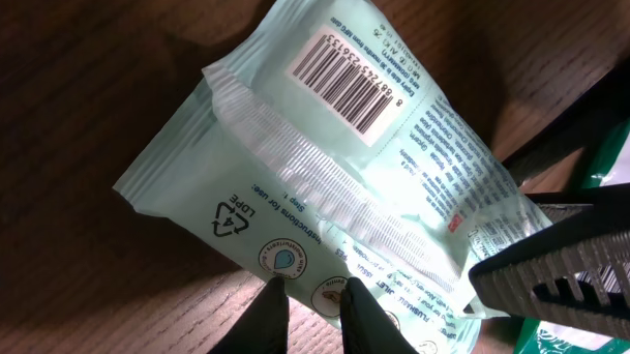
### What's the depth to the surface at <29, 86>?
3.1 inches

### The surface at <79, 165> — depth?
3.4 inches

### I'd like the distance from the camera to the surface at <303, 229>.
3.4 inches

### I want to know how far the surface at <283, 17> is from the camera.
3.3 inches

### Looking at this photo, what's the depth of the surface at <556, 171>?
5.7 inches

